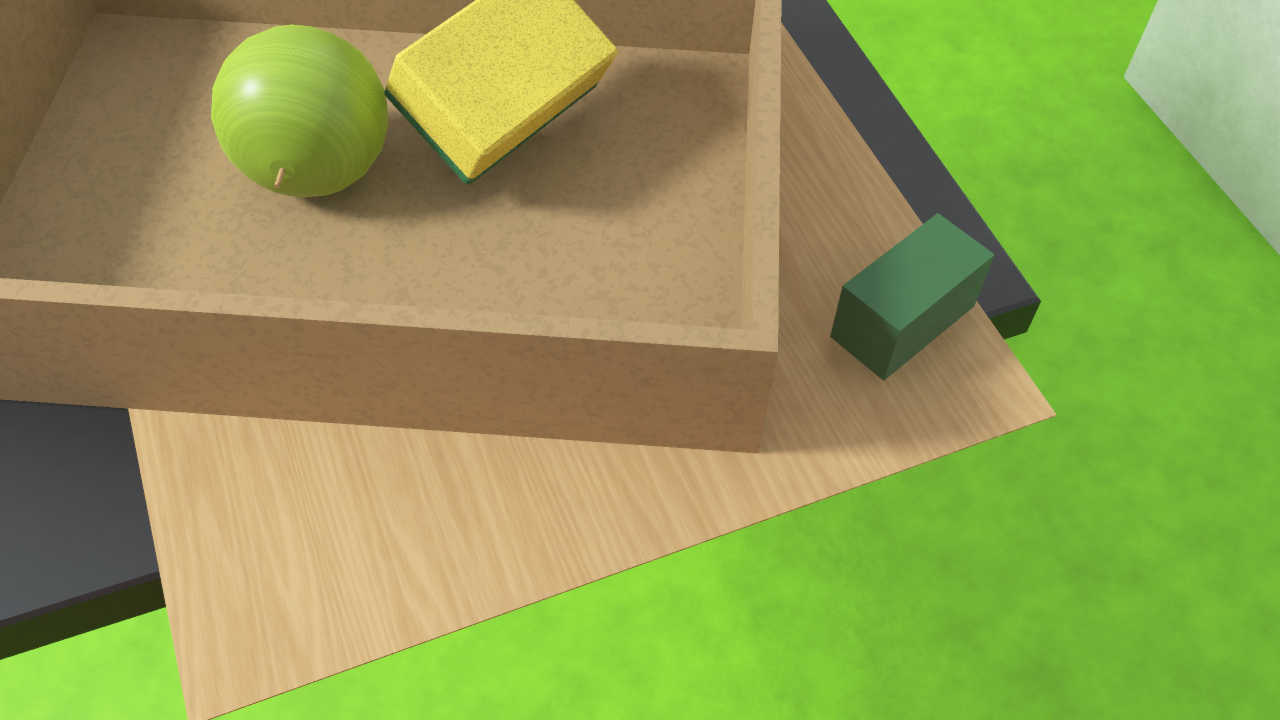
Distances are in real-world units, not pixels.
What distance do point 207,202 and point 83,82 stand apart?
0.384ft

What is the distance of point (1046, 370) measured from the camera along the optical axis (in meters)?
1.699

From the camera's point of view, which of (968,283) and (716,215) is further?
(716,215)

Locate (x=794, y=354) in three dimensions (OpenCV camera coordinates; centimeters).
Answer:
(7.0, -0.2, 55.4)

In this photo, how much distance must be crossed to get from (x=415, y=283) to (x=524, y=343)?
0.395ft

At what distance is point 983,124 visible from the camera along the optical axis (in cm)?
197.6

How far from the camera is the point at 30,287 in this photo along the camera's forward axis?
47.3cm

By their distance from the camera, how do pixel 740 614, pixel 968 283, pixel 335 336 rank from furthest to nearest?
pixel 740 614 → pixel 968 283 → pixel 335 336

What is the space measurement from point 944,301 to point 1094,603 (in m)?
1.104

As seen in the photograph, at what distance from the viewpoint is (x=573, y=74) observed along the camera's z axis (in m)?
0.574

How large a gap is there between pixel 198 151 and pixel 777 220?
0.306 metres

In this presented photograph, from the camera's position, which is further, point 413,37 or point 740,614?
point 740,614

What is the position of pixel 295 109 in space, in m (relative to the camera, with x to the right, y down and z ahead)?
(-0.152, -0.110, 0.538)

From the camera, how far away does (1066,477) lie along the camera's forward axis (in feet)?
5.252

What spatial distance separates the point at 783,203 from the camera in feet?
1.990

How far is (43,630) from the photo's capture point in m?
0.488

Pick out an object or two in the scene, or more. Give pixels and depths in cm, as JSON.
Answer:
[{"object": "sponge", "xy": [497, 77], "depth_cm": 56.0}]

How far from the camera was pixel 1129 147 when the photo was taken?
1.952 m
